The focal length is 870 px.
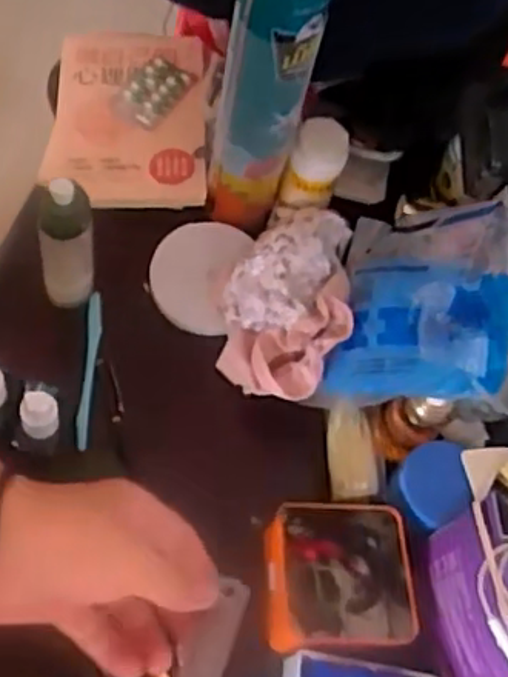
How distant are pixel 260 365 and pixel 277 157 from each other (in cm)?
17.8

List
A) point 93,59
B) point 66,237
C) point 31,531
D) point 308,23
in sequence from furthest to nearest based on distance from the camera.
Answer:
point 93,59, point 66,237, point 308,23, point 31,531

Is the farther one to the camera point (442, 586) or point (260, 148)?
point (260, 148)

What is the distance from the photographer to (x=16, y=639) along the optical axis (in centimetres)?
72.1

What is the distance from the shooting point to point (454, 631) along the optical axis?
0.602 meters

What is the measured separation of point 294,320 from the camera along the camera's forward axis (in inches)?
27.86

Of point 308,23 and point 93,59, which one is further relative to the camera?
point 93,59

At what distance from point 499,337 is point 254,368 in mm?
193

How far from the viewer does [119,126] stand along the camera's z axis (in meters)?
0.824

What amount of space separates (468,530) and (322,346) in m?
0.171

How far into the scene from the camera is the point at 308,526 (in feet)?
2.268

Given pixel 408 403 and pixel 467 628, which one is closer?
pixel 467 628

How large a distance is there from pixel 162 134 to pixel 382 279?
0.893 ft

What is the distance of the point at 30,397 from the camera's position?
1.846 ft

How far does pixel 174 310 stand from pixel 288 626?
271 mm

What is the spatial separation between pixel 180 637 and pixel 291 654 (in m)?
0.198

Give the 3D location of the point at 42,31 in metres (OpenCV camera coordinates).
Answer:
(-0.542, -0.789, 2.121)

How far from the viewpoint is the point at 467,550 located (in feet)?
1.981

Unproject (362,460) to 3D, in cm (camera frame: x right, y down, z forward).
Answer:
(8.2, 9.2, 71.0)

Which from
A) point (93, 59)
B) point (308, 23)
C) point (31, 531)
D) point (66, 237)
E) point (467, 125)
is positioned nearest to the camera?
point (31, 531)

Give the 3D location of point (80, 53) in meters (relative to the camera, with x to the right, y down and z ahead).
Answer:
(-0.179, -0.296, 0.861)

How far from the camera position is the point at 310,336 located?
0.701 metres

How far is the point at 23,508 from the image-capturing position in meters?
0.379
